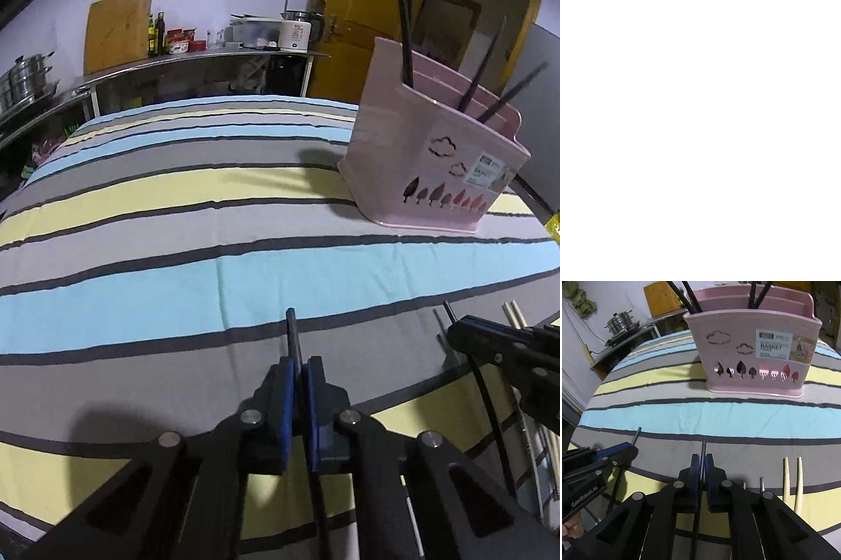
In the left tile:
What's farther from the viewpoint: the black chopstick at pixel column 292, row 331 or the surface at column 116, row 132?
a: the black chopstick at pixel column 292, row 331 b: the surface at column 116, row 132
b: the surface at column 116, row 132
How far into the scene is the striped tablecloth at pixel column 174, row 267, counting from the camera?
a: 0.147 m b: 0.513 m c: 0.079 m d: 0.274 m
a: 0.147 m
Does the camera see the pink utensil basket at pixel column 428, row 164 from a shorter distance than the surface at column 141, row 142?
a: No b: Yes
b: Yes
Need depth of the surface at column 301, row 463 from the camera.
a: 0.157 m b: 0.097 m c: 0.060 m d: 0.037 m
b: 0.097 m
